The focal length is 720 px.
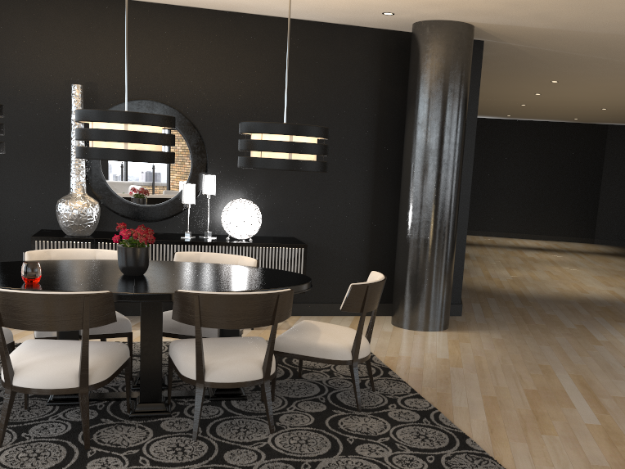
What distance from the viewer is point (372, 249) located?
23.3ft

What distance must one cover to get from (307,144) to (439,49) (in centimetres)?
270

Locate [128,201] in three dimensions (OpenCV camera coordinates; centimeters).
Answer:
(-162, -28, 654)

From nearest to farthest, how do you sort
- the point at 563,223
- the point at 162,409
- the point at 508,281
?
the point at 162,409 → the point at 508,281 → the point at 563,223

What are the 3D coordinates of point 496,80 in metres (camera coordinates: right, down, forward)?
(2.55, -2.11, 10.09)

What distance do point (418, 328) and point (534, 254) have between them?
7744 millimetres

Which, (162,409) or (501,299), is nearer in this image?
(162,409)

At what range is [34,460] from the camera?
3.39 metres

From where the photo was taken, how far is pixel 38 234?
6022 mm

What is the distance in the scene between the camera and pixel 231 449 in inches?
142

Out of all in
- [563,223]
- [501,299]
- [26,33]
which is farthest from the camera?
[563,223]

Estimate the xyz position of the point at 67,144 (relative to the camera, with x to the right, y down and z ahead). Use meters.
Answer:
(-2.10, -0.76, 6.40)

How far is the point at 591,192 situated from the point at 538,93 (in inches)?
242

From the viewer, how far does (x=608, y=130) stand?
16421 millimetres

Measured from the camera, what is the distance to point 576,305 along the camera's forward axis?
27.4 feet

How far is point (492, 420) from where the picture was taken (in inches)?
167

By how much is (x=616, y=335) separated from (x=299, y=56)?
4.01 meters

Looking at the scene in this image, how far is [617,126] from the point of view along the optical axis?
16.3 meters

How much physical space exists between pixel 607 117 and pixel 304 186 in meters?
10.1

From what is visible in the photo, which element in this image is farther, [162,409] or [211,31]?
[211,31]

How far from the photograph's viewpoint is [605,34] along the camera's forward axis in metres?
6.47

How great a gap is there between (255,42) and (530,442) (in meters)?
4.33

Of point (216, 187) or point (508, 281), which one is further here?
point (508, 281)
